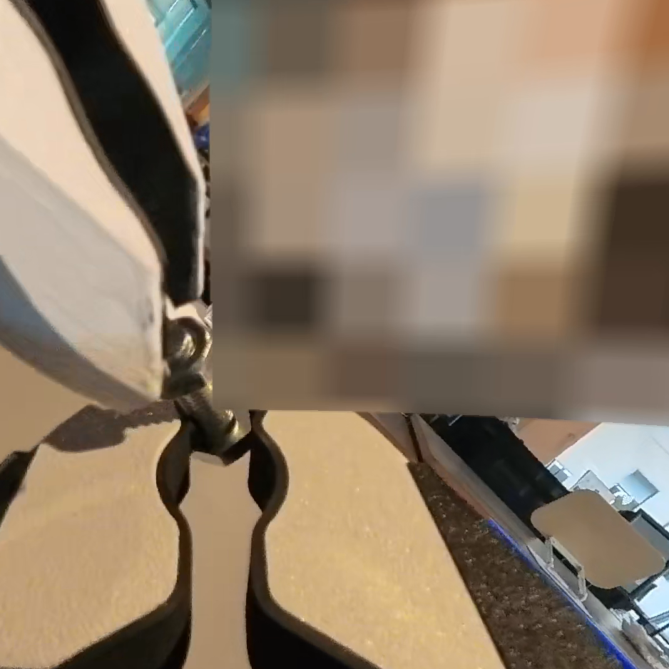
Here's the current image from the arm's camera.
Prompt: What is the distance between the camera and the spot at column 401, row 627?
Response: 6.6 cm

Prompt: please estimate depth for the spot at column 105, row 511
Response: 7.4 cm

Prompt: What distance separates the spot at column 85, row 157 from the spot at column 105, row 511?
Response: 4.6 cm

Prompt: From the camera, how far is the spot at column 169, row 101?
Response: 9.4 cm

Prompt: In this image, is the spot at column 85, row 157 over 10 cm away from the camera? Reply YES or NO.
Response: NO

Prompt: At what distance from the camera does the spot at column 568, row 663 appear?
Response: 6.6 cm

